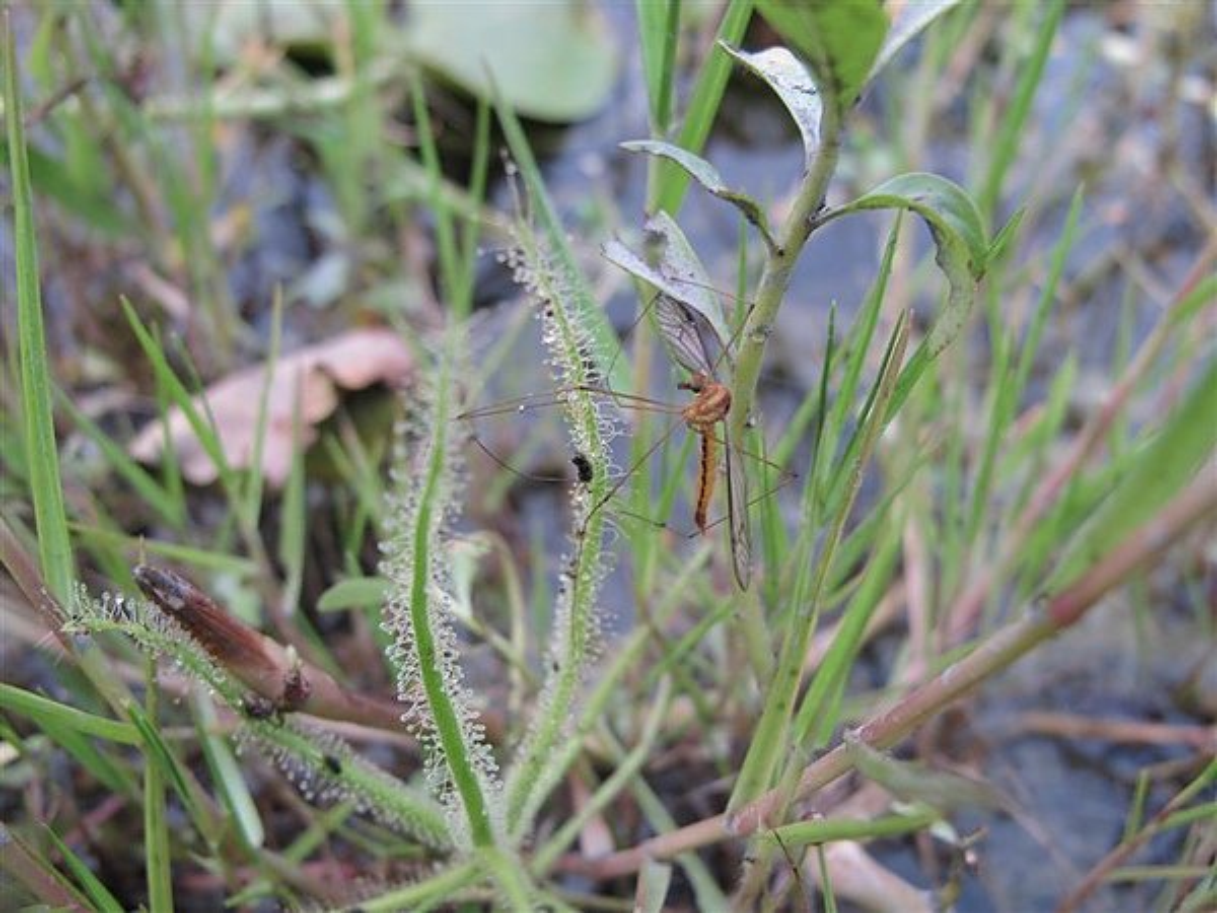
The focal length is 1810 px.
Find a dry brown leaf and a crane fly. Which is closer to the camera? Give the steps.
Dry brown leaf: pixel (282, 396), depth: about 25.2 cm
Crane fly: pixel (694, 414), depth: about 14.9 cm
Depths: 14.9 < 25.2
Answer: crane fly
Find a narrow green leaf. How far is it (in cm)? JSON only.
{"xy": [564, 256], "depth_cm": 17.9}
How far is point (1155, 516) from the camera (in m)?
0.115
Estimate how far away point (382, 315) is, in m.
0.281
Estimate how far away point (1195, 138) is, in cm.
33.5
